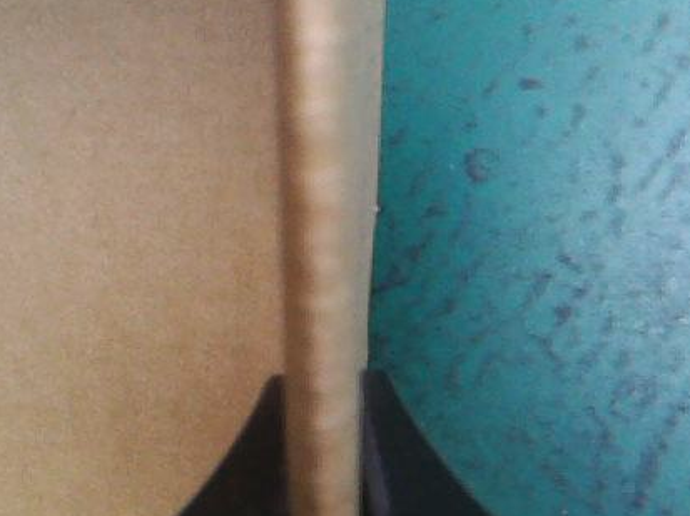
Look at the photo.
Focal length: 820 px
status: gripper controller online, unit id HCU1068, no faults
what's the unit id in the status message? the unit id is HCU1068.
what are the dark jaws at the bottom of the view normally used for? they're used for grasping and holding things.
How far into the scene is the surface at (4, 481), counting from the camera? 18.6 centimetres.
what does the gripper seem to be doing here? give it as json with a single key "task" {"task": "gripping or lining up on the edge of a brown cardboard-like piece"}
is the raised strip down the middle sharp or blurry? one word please blurry
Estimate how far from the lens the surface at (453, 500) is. 8.7 centimetres.
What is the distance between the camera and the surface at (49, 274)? 17.3 centimetres.
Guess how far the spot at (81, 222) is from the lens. 17.0 centimetres.
